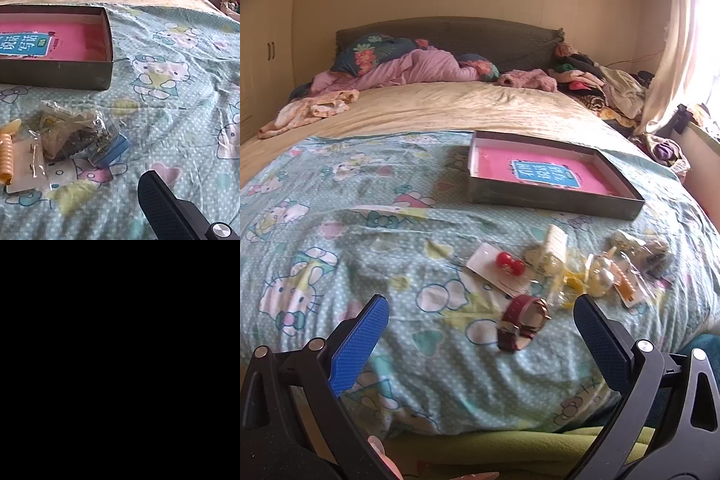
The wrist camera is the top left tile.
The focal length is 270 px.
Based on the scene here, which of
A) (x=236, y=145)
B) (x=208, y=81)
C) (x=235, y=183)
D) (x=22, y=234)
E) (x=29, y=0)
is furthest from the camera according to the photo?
(x=29, y=0)

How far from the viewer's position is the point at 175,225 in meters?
0.094

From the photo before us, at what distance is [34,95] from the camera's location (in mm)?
326

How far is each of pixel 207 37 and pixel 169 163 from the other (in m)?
0.354

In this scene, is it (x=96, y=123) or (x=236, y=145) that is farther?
(x=236, y=145)

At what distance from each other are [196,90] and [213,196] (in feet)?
0.564

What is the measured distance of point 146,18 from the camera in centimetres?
55.9

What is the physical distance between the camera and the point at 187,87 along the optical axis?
1.255 feet

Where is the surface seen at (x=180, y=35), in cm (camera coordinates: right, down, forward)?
(13.4, -16.8, 52.8)

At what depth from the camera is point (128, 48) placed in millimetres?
444

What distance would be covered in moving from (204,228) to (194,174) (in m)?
0.196

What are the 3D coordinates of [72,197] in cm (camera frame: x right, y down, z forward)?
(-4.1, 7.3, 24.0)

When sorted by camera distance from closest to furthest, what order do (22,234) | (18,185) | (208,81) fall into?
(22,234) → (18,185) → (208,81)

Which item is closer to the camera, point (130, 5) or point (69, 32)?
point (69, 32)

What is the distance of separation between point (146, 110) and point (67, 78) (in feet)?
0.357

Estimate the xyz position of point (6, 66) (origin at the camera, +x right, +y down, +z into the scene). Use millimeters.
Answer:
(-143, -68, 312)

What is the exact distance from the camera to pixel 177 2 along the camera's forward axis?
27.42 inches

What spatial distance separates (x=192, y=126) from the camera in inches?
12.76

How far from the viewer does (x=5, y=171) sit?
22.4 cm

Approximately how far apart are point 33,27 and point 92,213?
1.253 feet

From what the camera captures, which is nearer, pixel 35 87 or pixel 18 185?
pixel 18 185

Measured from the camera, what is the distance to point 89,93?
345 millimetres

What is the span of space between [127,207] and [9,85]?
220 mm
